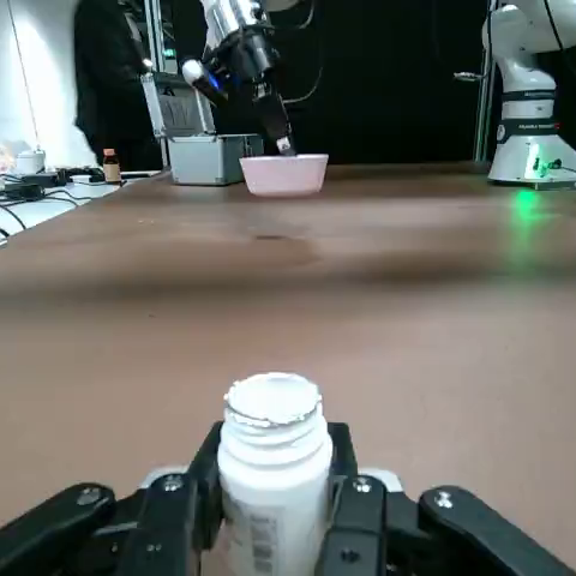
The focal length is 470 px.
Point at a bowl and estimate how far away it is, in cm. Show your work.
Location: (274, 177)
Endpoints: (244, 177), (324, 174)
Size in the image = sqrt((324 - 244)^2 + (177 - 174)^2) = 80 px
True size: about 9.3 cm
Distance from the camera = focal length * true size / size in the image = 470 * 9.3 / 80 = 54.6 cm
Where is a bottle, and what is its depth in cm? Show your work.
Location: (274, 456)
Endpoints: (220, 474), (328, 474)
Size in the image = 328 - 220 = 108 px
True size: about 2.9 cm
Distance from the camera = focal length * true size / size in the image = 470 * 2.9 / 108 = 12.6 cm
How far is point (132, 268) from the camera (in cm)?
53.0
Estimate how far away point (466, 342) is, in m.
0.34
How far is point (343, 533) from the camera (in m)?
0.09
